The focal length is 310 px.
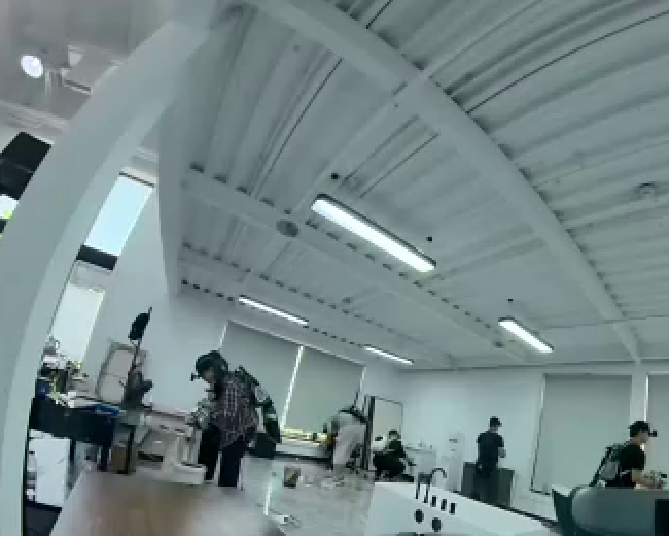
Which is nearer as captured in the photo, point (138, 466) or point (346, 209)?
point (346, 209)

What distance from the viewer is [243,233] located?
3884 millimetres

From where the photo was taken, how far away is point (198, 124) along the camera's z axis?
2454 millimetres

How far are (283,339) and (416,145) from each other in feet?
14.043

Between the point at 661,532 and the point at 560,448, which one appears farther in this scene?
the point at 560,448

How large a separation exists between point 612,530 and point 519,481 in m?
4.978

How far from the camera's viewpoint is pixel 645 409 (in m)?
2.552

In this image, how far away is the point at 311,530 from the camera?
2164mm

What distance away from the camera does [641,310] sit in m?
2.490

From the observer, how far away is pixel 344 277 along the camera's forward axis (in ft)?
13.507

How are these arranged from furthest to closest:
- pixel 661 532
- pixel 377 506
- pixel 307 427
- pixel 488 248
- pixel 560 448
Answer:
pixel 307 427 > pixel 560 448 > pixel 488 248 > pixel 377 506 > pixel 661 532

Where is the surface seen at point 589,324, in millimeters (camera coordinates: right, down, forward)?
(3144, 509, 3044)

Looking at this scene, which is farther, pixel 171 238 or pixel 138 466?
pixel 171 238

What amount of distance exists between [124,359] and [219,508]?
554.1 cm

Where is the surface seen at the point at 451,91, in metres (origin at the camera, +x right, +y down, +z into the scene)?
(0.606, -1.043, 1.708)

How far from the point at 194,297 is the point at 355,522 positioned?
477.4 centimetres

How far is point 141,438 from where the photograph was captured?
3.693m

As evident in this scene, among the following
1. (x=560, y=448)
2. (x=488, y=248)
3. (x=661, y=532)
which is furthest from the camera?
(x=560, y=448)

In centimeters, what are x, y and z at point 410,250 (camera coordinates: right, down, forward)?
(61.8, -16.0, 258.5)

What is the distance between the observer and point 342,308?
198.82 inches

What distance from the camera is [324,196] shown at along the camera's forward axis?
2.383 meters

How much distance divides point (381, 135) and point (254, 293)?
3.344 meters

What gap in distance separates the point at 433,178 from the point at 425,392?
3978mm
